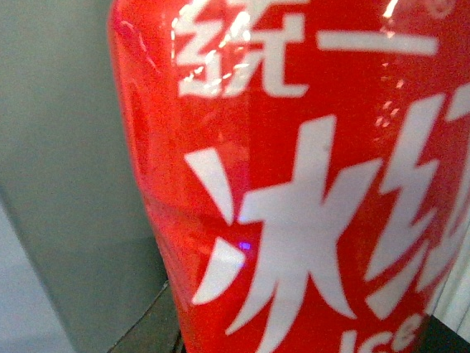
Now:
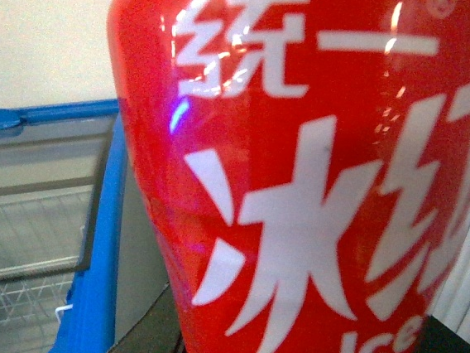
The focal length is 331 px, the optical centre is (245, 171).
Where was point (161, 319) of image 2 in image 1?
on the gripper
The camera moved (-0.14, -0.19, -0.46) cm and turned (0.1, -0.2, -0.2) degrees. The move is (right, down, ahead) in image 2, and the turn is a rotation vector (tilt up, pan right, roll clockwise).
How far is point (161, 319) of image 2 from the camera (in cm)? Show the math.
Match in image 1: it moves with the camera, so can't triangulate
Estimated depth: about 6.8 cm
